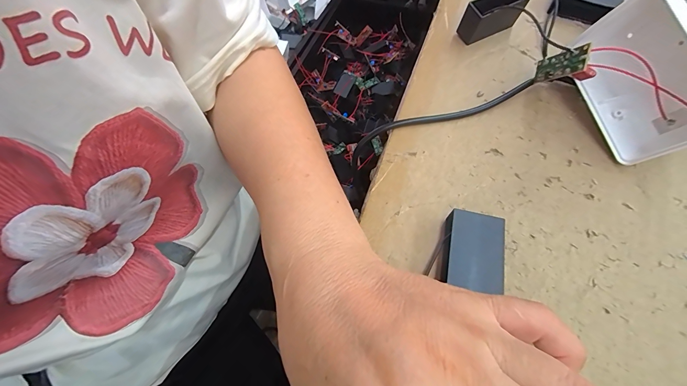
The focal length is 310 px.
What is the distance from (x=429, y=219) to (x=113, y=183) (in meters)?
0.186

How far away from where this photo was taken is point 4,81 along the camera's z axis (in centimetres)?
13.1

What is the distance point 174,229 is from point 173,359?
5.56 inches

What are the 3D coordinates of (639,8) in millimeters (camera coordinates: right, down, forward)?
(169, -106, 178)

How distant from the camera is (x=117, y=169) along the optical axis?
0.173 meters

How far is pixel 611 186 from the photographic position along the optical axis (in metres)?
0.196

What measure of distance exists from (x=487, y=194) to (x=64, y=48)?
9.20 inches

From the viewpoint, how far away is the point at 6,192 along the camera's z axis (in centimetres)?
15.0

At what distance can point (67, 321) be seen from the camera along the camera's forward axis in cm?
20.2

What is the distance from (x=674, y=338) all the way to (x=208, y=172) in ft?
1.023

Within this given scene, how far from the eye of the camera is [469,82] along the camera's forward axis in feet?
0.792

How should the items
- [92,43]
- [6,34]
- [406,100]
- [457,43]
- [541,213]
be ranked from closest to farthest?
[6,34], [92,43], [541,213], [406,100], [457,43]

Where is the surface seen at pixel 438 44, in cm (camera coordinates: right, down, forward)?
(8.1, -12.7, 26.5)

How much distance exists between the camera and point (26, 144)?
0.483 feet

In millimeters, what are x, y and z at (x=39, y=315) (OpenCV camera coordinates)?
(-186, 75, 189)

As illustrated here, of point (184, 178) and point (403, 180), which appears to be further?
point (184, 178)

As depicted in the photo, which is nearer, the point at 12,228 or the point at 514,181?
the point at 12,228

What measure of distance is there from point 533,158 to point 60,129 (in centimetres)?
26.9

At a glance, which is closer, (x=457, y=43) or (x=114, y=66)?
(x=114, y=66)

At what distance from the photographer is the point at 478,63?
0.821ft

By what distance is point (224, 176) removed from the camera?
27.8 cm

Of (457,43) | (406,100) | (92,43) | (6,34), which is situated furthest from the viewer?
(457,43)

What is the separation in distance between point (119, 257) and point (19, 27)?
152 millimetres
